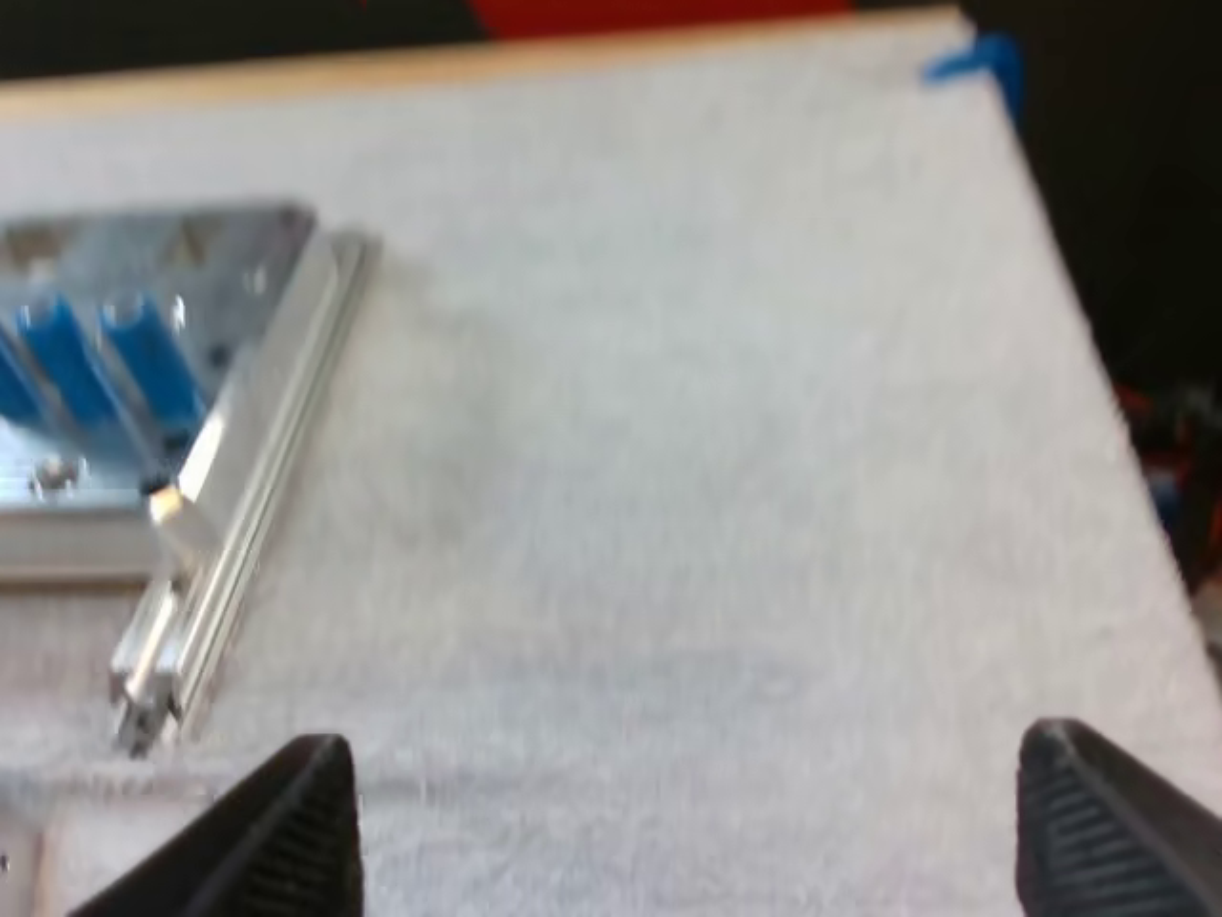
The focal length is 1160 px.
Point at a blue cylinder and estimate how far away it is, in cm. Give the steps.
Location: (134, 325)
Edges: (118, 300), (193, 428)
Apparent span = √((193 − 118)² + (428 − 300)²) = 148 px
Actual span ≈ 5.2 cm
Depth = focal length × actual span / apparent span = 1160 × 5.2 / 148 = 40.8 cm
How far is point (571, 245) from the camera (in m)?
0.580
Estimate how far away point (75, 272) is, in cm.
50.3
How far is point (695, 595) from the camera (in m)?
0.416
